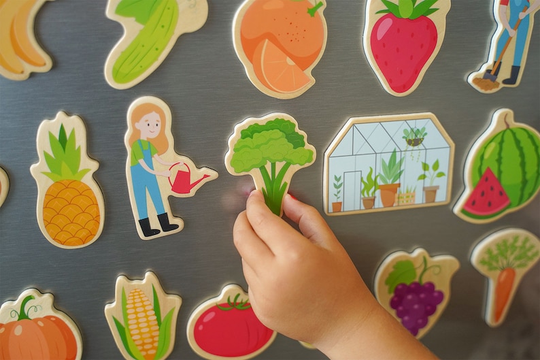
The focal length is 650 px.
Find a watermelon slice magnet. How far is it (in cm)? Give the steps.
Location: (500, 170)
Opposite edges: (479, 222), (521, 124)
Size in the image = √((521 − 479)² + (222 − 124)²) = 107 px
Actual size ≈ 6.4 cm
Depth = focal length × actual size / size in the image = 650 × 6.4 / 107 = 38.9 cm
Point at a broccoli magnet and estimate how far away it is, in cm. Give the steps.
Location: (270, 154)
Opposite edges: (262, 118), (281, 214)
Size in the image = √((281 − 262)² + (214 − 118)²) = 98 px
Actual size ≈ 5.5 cm
Depth = focal length × actual size / size in the image = 650 × 5.5 / 98 = 36.5 cm
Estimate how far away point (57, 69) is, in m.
0.334
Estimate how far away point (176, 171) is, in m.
0.357
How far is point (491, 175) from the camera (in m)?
0.391
